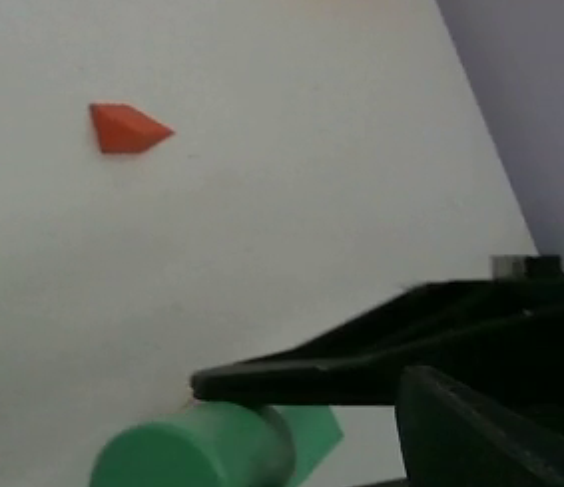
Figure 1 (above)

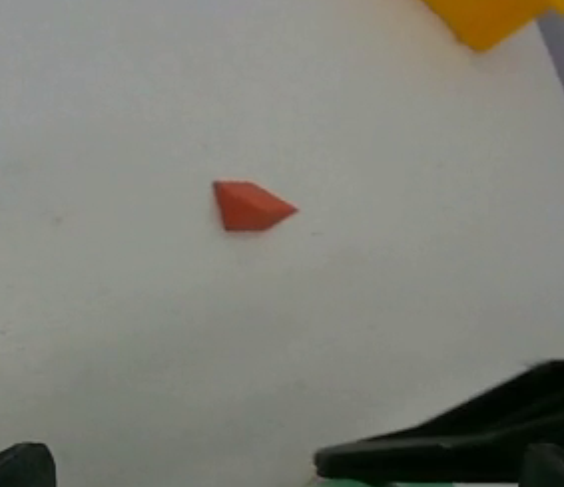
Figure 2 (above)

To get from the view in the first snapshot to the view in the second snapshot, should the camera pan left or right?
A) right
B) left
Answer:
B) left
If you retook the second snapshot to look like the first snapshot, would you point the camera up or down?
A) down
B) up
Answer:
A) down
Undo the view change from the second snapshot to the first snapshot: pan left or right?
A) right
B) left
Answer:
B) left
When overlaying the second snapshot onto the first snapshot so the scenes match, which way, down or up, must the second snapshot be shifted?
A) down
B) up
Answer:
B) up
